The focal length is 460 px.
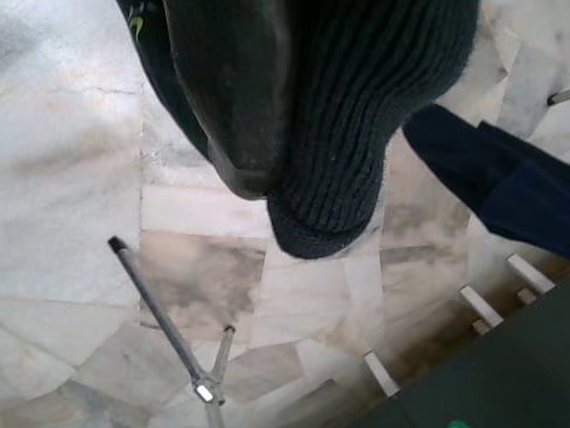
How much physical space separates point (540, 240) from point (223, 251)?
69.5 cm

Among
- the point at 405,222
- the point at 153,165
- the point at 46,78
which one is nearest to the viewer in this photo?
the point at 46,78

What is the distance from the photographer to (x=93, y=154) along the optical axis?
0.877 metres

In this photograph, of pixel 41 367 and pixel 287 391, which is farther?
pixel 287 391

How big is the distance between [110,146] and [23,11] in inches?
10.08

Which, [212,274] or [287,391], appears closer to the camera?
[212,274]

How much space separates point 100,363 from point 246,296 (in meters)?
0.409

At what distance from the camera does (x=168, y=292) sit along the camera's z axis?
112.1 centimetres

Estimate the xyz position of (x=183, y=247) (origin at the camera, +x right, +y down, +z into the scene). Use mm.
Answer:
(-232, 77, 1066)

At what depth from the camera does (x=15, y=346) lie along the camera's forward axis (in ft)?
3.419

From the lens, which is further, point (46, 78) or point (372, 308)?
point (372, 308)

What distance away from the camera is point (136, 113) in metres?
0.867

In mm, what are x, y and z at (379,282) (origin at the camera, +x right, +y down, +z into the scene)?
(283, 206, 1400)

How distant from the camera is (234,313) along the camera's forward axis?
1.245 meters

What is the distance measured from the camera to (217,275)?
1149 millimetres

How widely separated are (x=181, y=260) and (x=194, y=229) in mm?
91

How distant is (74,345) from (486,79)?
118.3 centimetres

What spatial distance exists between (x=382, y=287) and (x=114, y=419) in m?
0.877

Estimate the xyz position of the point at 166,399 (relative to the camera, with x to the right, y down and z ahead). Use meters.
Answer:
(-0.349, 0.544, 1.340)

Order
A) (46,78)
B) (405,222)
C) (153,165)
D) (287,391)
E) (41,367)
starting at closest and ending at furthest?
(46,78), (153,165), (41,367), (405,222), (287,391)

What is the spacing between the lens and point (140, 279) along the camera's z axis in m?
0.952

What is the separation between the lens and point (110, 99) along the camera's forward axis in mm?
838

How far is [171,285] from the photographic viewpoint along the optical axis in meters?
1.112
